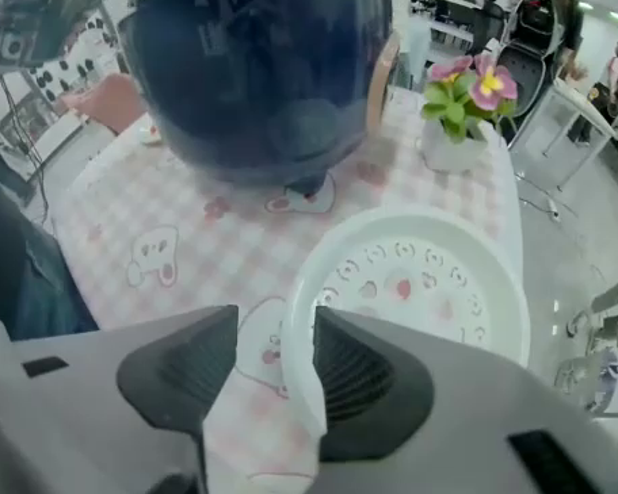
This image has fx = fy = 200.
Question: What's the camera's distance to point (138,267)? A rough figure will do.
Answer: 0.21 metres

Question: If I'm looking through this camera, how far away is point (278,305)? A rough figure will do.
Answer: 0.20 metres

Question: Point (404,339) — depth? A rough figure will do.
Answer: 0.08 metres

Question: camera to point (152,232) distance pls
A rough figure will do.
Answer: 0.23 metres

Question: Need the closer of point (346,395) and point (195,221) to the camera.
Answer: point (346,395)

Question: Next, the distance between point (195,221) and point (346,395). A rough figure will do.
Answer: 0.24 metres

